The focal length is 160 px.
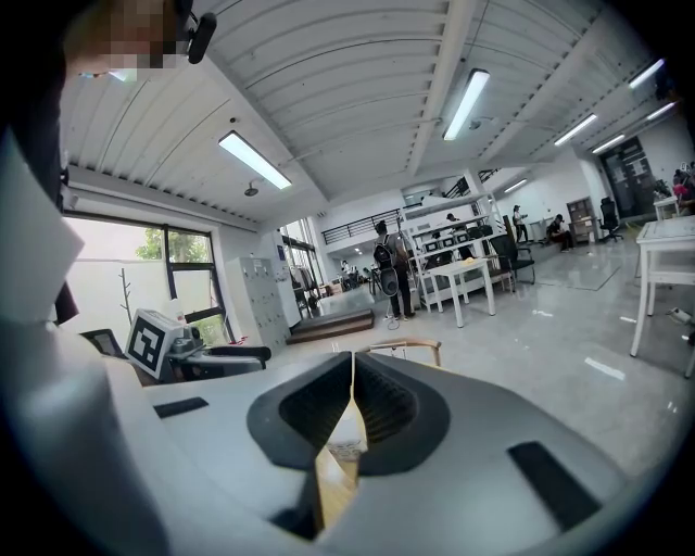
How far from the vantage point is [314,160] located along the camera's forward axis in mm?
2283

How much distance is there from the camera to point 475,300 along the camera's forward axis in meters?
2.467

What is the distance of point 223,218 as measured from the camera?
268.3 centimetres

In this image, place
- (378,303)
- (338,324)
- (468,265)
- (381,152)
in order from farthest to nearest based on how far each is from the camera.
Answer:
(378,303) > (338,324) > (381,152) > (468,265)

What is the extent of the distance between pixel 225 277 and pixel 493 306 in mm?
4357

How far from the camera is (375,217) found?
4412 mm

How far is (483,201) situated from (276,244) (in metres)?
5.326

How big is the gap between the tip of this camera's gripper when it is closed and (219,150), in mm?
2621

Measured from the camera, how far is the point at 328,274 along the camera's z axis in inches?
184.20

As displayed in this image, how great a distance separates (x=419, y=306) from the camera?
3.174 meters

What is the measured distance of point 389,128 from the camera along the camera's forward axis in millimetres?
1930

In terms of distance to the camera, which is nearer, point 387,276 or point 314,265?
point 387,276

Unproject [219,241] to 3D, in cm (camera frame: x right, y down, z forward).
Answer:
(-257.0, -61.0, 263.9)

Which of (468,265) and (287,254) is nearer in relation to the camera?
(468,265)

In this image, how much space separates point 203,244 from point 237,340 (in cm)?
198.8

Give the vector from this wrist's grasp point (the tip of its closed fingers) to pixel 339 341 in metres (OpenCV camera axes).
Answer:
(-0.225, 1.130, 2.598)

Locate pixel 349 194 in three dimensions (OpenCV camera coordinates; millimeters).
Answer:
(-82, -1749, 3460)

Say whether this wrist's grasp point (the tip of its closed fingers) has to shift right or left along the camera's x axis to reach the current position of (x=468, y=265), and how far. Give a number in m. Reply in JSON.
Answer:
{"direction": "right", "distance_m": 1.455}

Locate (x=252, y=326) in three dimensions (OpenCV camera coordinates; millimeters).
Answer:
(-1777, 944, 2569)

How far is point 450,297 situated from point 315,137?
334.6cm

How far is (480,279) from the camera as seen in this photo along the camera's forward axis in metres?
2.817

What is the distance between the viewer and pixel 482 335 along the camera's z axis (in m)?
1.497

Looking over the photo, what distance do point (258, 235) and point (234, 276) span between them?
1.685 metres

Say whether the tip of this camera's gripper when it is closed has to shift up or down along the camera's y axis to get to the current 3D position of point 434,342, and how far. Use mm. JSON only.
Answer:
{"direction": "down", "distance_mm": 243}

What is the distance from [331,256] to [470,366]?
13.927 feet

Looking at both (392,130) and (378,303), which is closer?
(392,130)

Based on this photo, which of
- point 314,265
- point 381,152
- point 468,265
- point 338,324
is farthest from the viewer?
point 314,265
